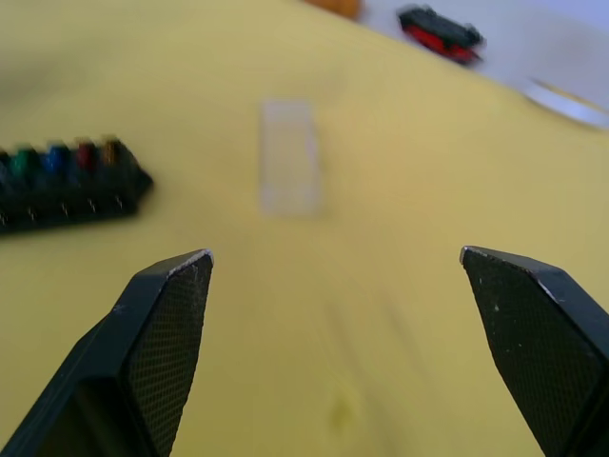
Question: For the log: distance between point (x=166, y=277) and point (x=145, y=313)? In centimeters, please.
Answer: Approximately 1.0 cm.

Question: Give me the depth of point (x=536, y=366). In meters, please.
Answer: I'd say 0.071 m.

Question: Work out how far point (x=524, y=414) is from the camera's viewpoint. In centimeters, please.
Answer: It's about 7.5 cm away.

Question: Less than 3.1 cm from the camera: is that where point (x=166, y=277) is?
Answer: No.

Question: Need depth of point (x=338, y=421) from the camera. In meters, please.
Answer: Maybe 0.159 m.

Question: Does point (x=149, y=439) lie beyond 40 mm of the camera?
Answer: Yes.

